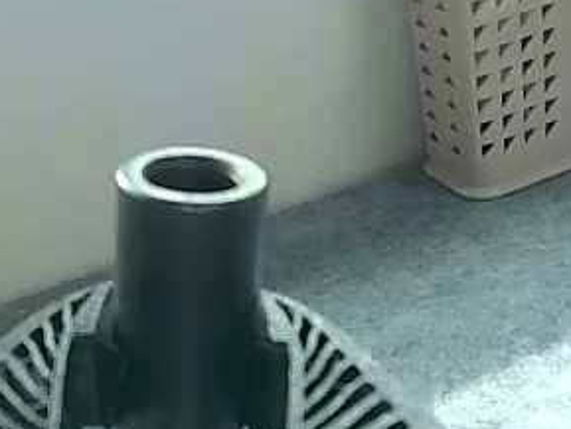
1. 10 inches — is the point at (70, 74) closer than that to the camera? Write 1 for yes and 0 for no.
0
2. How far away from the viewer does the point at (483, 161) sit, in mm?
566 millimeters
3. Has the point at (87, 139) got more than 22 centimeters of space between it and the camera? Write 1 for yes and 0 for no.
1
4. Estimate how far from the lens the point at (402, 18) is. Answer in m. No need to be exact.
0.59 meters
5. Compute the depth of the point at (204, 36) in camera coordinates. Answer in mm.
536 millimeters
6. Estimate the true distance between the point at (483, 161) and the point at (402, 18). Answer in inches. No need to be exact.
4 inches
